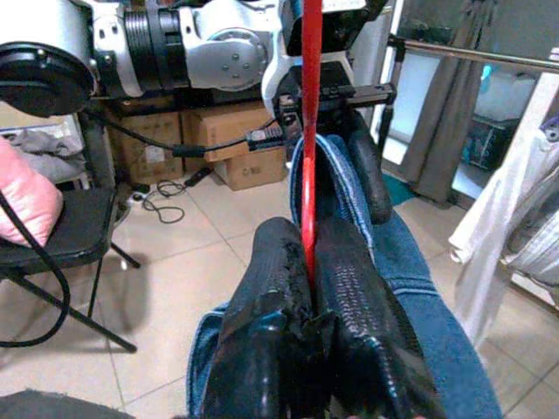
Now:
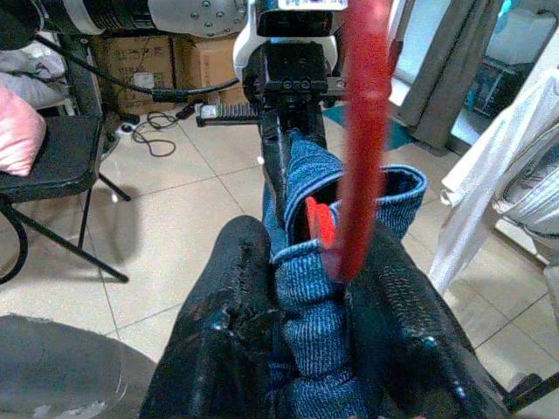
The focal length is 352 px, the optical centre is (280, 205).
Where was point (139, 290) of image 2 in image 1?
[147, 360]
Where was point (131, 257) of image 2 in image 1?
[140, 325]
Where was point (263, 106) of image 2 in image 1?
moved
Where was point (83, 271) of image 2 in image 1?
[91, 343]
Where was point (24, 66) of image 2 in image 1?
[46, 146]
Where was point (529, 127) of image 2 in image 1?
[524, 181]
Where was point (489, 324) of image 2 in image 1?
[518, 384]
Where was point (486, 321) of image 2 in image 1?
[514, 381]
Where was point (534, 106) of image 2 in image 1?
[522, 160]
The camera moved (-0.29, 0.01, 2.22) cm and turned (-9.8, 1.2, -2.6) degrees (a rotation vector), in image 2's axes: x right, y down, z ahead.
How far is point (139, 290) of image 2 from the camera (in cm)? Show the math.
Same point in image 1: (147, 360)
Lens distortion: small
Without the rotation = (147, 360) rotated by (9.8, -1.2, 2.6) degrees = (141, 288)
Disparity in x = 141 − 139 = 2 px, too small to triangulate
Depth by eye ≈ 101.1 cm
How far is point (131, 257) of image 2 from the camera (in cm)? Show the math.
Same point in image 1: (140, 325)
Lens distortion: small
Without the rotation = (140, 325) rotated by (9.8, -1.2, 2.6) degrees = (133, 255)
Disparity in x = 133 − 131 = 2 px, too small to triangulate
Depth by eye ≈ 109.3 cm
